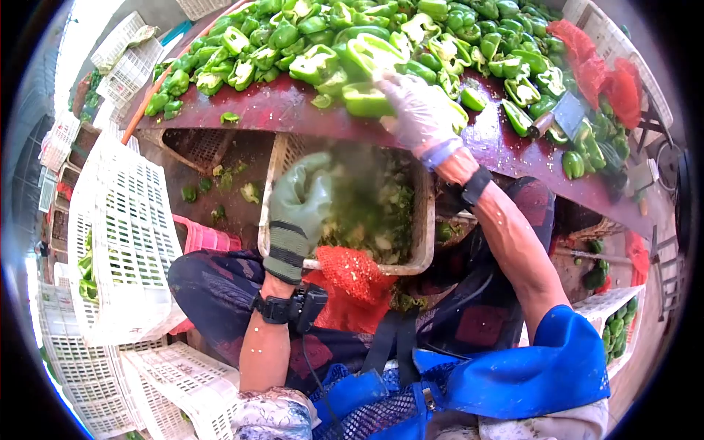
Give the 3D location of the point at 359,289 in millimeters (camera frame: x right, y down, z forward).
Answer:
(17, 150, 387)

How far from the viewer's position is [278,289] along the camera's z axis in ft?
0.777

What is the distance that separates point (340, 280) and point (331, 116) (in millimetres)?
311

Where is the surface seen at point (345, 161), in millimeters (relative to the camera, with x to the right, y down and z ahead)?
(-13, -133, 669)

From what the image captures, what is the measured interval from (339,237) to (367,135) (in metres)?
0.284

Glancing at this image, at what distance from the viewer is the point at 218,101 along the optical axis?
48.9cm

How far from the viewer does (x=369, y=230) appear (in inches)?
23.47

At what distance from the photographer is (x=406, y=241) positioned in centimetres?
60.7

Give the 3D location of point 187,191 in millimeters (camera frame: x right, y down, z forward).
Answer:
(-729, -65, 818)

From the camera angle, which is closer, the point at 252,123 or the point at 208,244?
the point at 252,123

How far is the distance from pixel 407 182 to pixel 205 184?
82.9cm

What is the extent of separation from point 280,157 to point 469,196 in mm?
420

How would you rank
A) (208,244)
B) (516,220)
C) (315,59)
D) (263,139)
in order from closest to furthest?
(516,220)
(315,59)
(208,244)
(263,139)

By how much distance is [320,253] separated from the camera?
41.3 centimetres

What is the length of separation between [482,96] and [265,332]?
0.578 metres

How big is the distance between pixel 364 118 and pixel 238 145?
704 millimetres

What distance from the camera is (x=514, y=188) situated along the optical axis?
29.8cm

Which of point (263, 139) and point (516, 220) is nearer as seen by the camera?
point (516, 220)

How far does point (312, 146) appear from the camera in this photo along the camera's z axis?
0.698m

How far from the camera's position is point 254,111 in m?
0.452

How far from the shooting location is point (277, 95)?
45.6cm

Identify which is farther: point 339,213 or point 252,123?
point 339,213

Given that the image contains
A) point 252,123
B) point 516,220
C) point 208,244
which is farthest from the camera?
point 208,244
